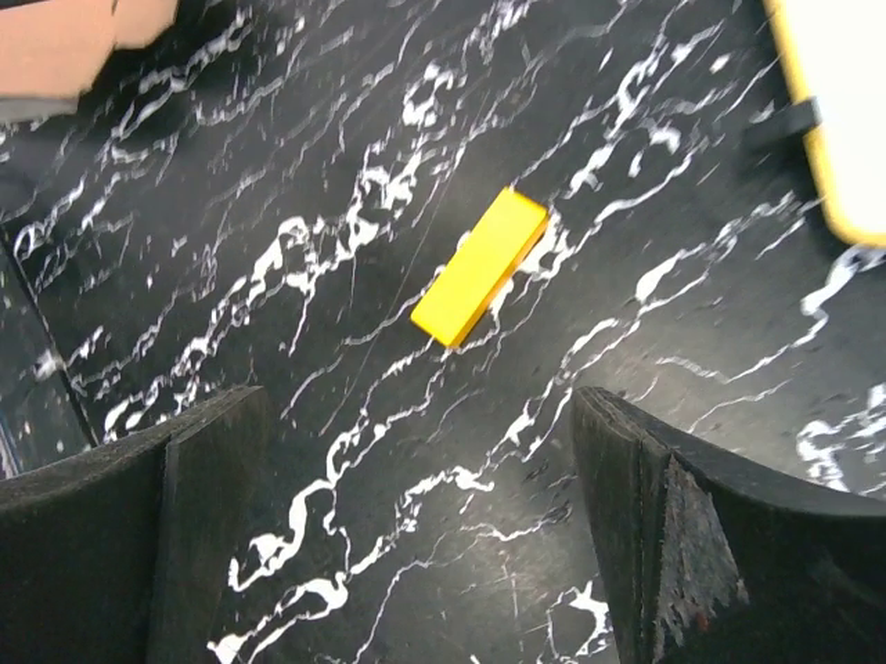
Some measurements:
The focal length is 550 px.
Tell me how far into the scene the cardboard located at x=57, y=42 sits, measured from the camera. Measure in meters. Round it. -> 0.44 meters
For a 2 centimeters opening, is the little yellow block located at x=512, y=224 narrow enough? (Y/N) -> N
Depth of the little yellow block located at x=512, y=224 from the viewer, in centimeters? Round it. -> 29 centimeters
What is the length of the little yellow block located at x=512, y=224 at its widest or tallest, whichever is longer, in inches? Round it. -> 4 inches
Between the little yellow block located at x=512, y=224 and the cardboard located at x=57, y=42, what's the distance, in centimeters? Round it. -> 42 centimeters
